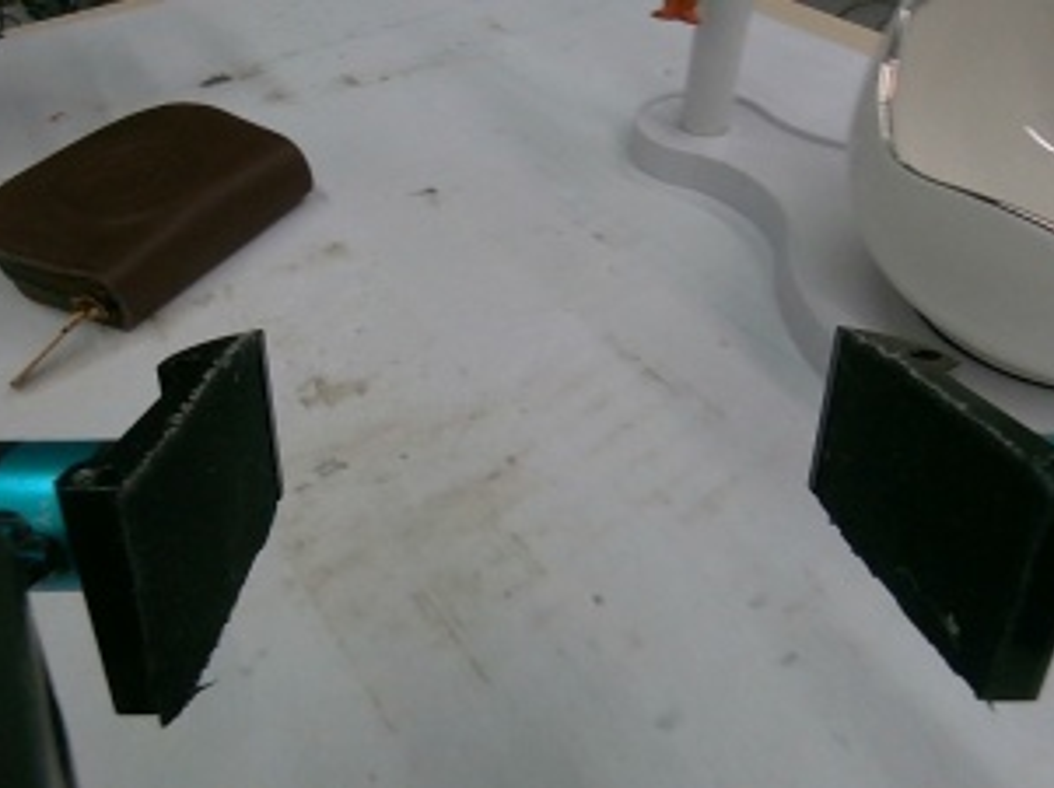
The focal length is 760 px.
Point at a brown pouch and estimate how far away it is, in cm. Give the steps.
Position in the image: (127, 215)
Edge pixels: (21, 290), (246, 124)
Size in the image = √((246 - 21)² + (290 - 124)²) = 280 px
True size ≈ 10.5 cm
Depth = focal length · true size / size in the image = 760 · 10.5 / 280 = 28.5 cm
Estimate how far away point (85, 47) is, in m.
0.434
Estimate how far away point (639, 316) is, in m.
0.251
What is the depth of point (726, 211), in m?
0.292
